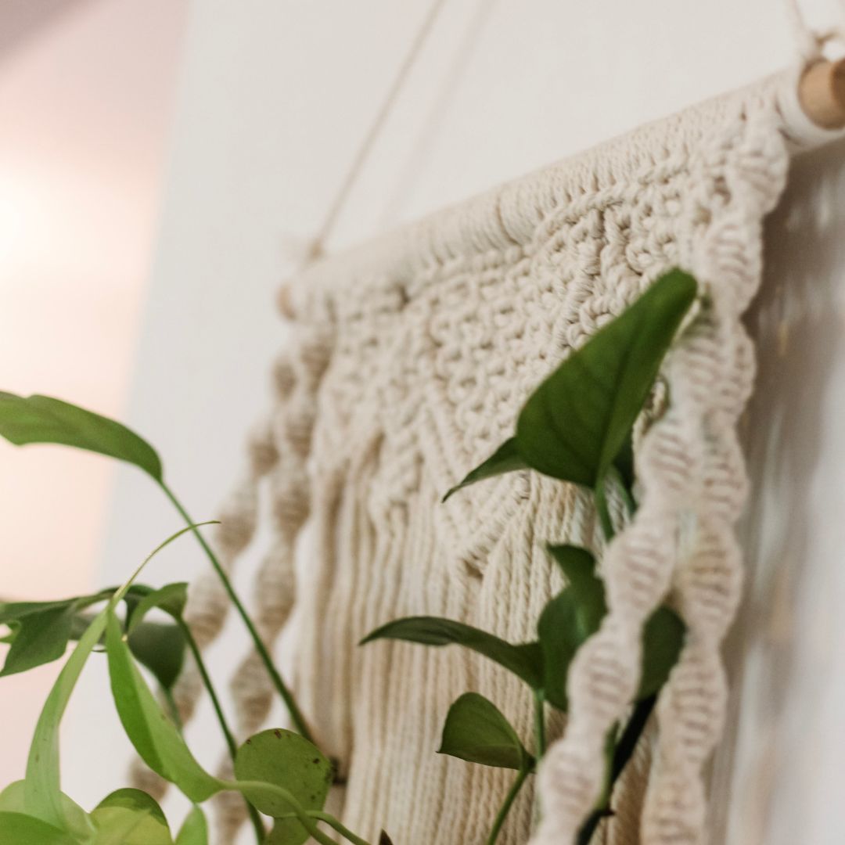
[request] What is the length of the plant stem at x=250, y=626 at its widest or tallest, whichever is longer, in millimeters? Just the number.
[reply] 118
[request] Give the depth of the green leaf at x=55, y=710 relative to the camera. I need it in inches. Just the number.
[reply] 18.8
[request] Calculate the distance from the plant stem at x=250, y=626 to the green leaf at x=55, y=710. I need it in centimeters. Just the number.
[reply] 13.9
